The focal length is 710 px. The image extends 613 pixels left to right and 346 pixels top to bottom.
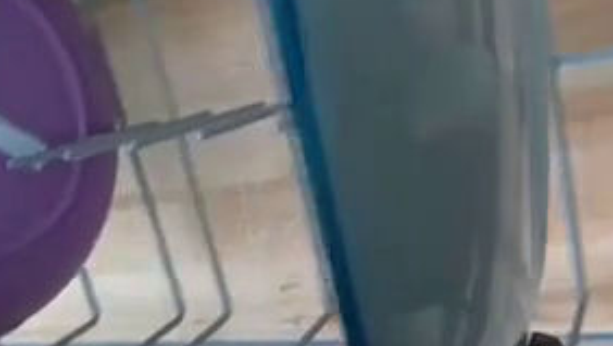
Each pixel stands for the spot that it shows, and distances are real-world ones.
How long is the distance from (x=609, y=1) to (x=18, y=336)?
1.540 ft

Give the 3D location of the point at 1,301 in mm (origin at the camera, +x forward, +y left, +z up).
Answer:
(300, 121, -52)

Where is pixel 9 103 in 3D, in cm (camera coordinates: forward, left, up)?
(30.3, 11.5, 2.6)

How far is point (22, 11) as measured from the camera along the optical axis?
0.313m

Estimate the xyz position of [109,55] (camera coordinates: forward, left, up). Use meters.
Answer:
(0.433, 0.109, 0.065)

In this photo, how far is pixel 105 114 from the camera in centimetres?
33.3

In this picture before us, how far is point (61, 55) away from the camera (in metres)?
0.320

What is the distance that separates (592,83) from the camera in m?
0.313

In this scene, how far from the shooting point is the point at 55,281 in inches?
12.54

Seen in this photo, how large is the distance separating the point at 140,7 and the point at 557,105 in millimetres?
229

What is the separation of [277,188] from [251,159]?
0.021 meters

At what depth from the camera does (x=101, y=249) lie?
0.486 m

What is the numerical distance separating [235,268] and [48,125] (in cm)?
16.2

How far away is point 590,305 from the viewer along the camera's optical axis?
1.116ft

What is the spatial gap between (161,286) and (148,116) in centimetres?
11.2

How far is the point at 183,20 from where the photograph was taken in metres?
0.406

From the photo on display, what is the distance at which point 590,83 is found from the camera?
1.029ft
